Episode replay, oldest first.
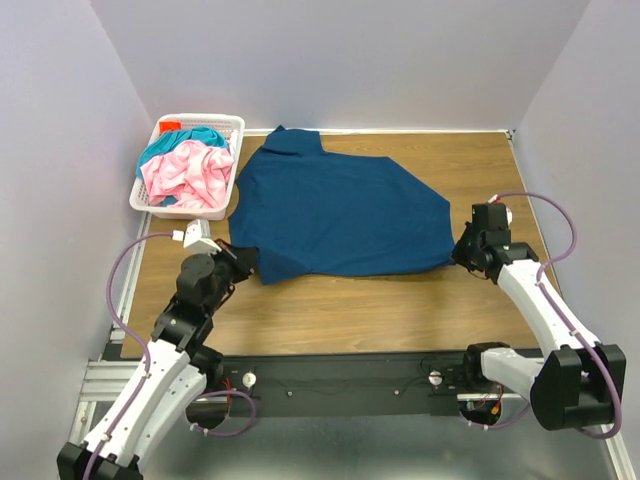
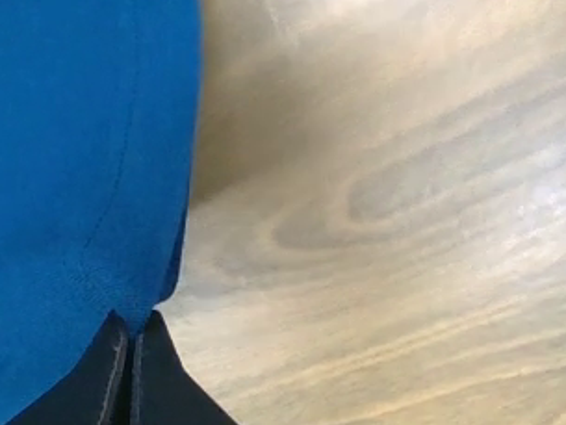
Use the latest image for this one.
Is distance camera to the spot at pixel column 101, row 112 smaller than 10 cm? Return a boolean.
false
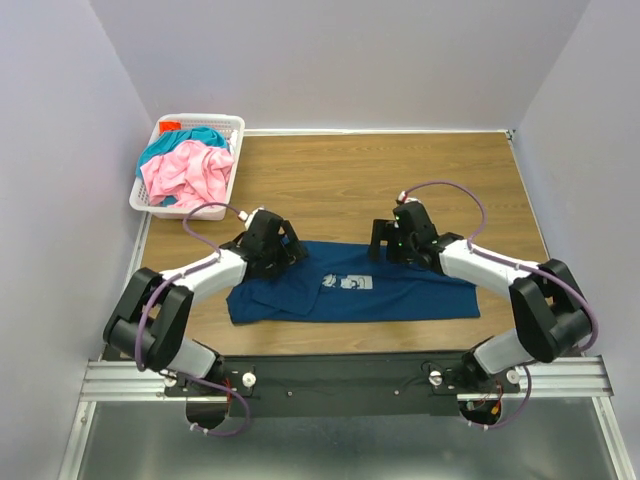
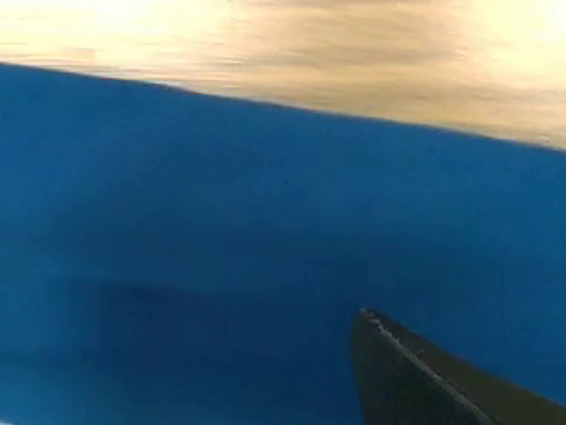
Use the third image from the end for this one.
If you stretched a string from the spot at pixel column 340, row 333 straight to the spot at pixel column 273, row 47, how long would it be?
8.9 cm
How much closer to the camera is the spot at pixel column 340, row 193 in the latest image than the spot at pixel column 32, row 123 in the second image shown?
4.2 cm
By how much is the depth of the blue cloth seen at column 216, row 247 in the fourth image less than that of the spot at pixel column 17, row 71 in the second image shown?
3.3 cm
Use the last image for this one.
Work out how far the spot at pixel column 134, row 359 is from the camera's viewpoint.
18.6 cm
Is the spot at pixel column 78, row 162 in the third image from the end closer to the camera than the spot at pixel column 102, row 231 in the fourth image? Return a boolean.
false
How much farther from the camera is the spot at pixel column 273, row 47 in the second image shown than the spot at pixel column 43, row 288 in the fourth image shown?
2.8 cm
